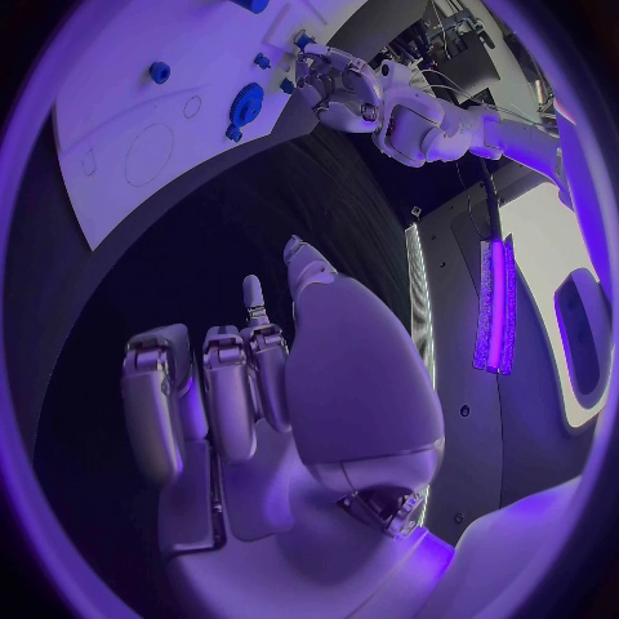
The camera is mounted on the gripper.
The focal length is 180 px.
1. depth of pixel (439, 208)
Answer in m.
2.255m.
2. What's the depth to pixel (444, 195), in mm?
2111mm.
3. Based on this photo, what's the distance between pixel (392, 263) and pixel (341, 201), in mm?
825mm.
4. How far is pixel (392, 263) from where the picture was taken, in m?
1.658m.
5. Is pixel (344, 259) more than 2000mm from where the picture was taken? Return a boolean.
False
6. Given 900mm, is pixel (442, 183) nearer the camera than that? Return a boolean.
False
